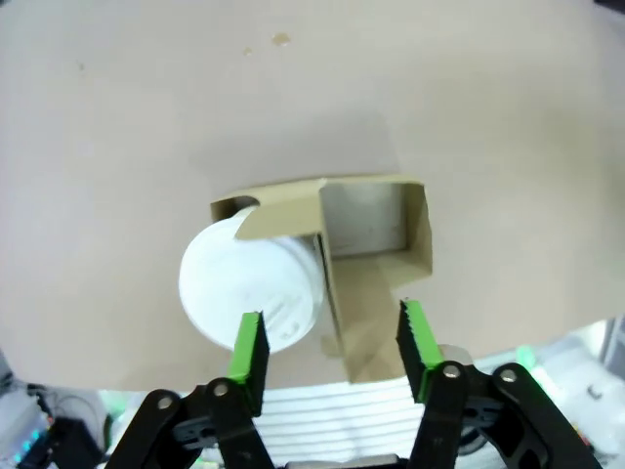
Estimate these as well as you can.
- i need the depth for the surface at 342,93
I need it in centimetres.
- 33.9 cm, roughly.
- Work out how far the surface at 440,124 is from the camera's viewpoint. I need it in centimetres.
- The depth is 34.5 cm.
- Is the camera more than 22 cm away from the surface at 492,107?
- Yes.
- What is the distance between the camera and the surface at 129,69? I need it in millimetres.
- Close to 330 mm.
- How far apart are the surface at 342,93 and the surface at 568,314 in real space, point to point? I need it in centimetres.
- approx 42.2 cm
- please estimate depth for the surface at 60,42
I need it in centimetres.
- Around 31.6 cm.
